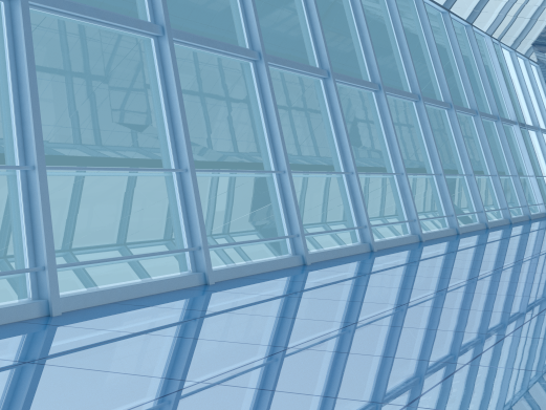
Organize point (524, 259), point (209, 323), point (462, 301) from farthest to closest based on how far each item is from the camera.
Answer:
point (524, 259) → point (462, 301) → point (209, 323)

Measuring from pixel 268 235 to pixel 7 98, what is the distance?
20.1 meters

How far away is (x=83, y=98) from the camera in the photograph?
45.6m

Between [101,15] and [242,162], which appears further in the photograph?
[242,162]

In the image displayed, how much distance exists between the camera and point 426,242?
1362 centimetres

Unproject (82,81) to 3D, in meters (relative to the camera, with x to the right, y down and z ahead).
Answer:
(-9.49, -5.98, 45.74)

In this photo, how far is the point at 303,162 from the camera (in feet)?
111

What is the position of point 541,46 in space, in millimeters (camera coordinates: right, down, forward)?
(7045, -3880, 23125)

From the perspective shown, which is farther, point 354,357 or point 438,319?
point 438,319

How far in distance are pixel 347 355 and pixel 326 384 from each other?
68 cm

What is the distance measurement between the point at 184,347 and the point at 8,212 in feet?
146

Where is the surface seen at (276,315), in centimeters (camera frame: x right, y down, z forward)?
(4, 70, 676)

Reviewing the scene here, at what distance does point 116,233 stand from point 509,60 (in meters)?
24.4

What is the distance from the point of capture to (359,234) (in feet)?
39.6

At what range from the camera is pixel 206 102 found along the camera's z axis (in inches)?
1549

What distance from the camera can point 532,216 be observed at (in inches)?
841

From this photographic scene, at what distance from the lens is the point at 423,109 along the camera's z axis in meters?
15.8

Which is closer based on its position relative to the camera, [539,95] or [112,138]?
[539,95]

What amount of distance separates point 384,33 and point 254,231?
8.92 m

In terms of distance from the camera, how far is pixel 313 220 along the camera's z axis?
1316 inches

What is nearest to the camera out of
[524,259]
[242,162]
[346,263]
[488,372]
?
[488,372]

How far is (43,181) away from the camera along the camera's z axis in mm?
6785

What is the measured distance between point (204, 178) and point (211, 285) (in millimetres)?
30690
